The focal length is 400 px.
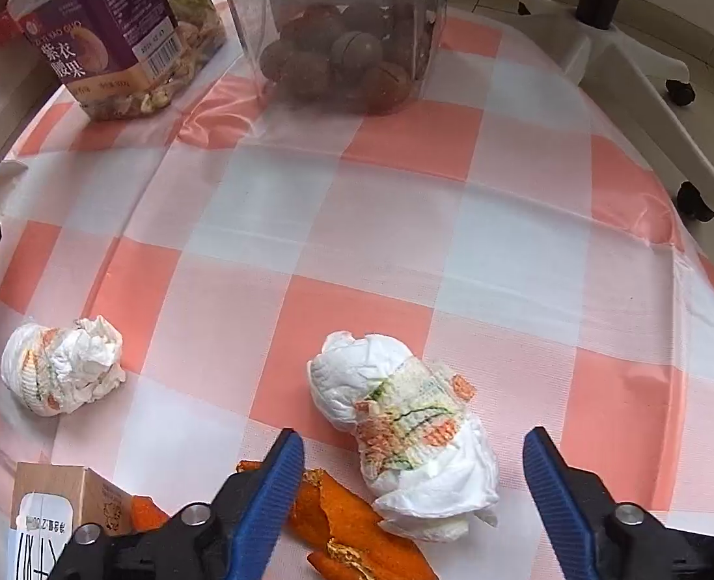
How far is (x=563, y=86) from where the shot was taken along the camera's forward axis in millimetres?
192

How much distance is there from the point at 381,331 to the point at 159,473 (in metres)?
0.10

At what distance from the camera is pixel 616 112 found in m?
0.51

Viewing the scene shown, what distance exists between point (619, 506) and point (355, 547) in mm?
74

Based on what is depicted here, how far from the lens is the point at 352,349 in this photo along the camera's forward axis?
0.364 ft

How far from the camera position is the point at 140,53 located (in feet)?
0.58

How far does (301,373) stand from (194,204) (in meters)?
0.10

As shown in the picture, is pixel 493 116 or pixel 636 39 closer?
pixel 493 116

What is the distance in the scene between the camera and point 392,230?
15.8 centimetres

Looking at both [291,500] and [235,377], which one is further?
[235,377]

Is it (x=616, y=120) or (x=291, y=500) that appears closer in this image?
(x=291, y=500)

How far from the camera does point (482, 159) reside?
6.61 inches

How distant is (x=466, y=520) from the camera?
0.09 metres

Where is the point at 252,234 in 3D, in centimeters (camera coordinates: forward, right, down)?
(16.6, -4.5, -2.4)

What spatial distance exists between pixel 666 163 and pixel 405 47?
1.775 ft

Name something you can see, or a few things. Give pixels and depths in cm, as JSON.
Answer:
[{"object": "crumpled tissue wad", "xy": [411, 431], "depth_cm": 9.9}, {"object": "orange peel", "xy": [362, 545], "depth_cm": 9.9}]

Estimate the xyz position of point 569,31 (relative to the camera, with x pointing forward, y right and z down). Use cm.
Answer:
(39.1, 25.6, -35.1)

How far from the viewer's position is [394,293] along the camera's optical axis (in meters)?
0.15
